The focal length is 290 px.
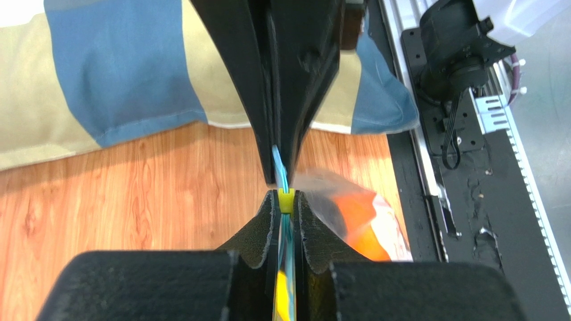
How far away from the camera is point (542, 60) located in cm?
40.3

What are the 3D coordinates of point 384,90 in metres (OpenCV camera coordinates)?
(0.114, -0.087, 0.345)

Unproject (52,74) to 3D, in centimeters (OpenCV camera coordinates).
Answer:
(-27.5, -10.3, 33.2)

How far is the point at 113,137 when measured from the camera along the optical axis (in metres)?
0.390

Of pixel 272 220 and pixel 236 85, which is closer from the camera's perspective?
pixel 272 220

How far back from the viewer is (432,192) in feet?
1.249

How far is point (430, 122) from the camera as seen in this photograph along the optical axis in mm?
396

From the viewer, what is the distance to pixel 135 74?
1.071 ft

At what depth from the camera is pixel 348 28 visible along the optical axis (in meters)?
0.134

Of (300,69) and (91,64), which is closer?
(300,69)

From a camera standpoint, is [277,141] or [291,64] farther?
[277,141]

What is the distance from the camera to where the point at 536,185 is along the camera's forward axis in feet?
1.196

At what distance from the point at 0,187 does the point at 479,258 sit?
71.6cm

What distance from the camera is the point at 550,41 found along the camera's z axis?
1.338ft

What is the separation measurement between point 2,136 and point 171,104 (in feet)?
0.747

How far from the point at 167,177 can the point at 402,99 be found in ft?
1.140

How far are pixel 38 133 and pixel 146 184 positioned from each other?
0.476 feet
